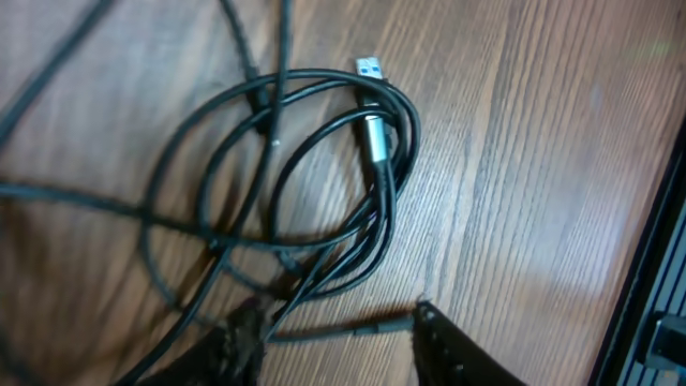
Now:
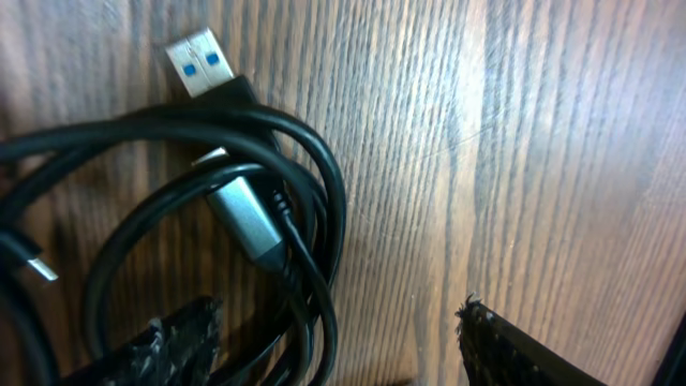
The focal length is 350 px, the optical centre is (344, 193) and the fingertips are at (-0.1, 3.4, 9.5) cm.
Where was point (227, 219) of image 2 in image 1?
[369, 137]
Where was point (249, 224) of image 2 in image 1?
[375, 143]
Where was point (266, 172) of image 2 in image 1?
[391, 119]
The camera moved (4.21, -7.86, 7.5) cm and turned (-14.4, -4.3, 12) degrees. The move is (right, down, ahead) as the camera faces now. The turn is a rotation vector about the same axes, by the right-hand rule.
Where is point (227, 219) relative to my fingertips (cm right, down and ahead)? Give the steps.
Same point in image 1: (369, 137)
Lens distortion: small
With the camera's turn undone = (369, 137) rotated by (14.4, 4.3, -12) degrees = (376, 33)
Shift in y = 33 - 219 = -186 px
Pixels from centre = 33 - 193 = -160 px
Depth = (focal length · move down - pixels from centre · move ahead) / shift = (350 · (-7.86) - (-160) · 7.5) / (-186) = (-2751 - (-1200)) / (-186) = -1551 / (-186) = 8.3 cm
Right of the camera = (x - centre x) · depth / focal length = (227 - 344) · 8.3 / 350 = -2.8 cm
Down from the camera = (y - centre y) · depth / focal length = (219 - 193) · 8.3 / 350 = 0.6 cm
From the fingertips = (right, down, depth) - fingertips = (-2.8, 0.6, 8.3) - (-0.1, 3.4, 9.5) = (-2.7, -2.8, -1.2) cm
Would closing now pinch that exact spot? no
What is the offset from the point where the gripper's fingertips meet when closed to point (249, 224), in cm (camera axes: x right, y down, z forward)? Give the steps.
Same point in image 1: (375, 143)
Lens distortion: small
With the camera's turn undone = (375, 143) rotated by (14.4, 4.3, -12) degrees = (383, 39)
Shift in y = 39 - 224 = -185 px
Pixels from centre = 39 - 193 = -154 px
Depth = (focal length · move down - pixels from centre · move ahead) / shift = (350 · (-7.86) - (-154) · 7.5) / (-185) = (-2751 - (-1155)) / (-185) = -1596 / (-185) = 8.6 cm
Right of the camera = (x - centre x) · depth / focal length = (249 - 344) · 8.6 / 350 = -2.3 cm
Down from the camera = (y - centre y) · depth / focal length = (224 - 193) · 8.6 / 350 = 0.8 cm
From the fingertips = (right, down, depth) - fingertips = (-2.3, 0.8, 8.6) - (-0.1, 3.4, 9.5) = (-2.2, -2.6, -0.9) cm
Would closing now pinch that exact spot? no
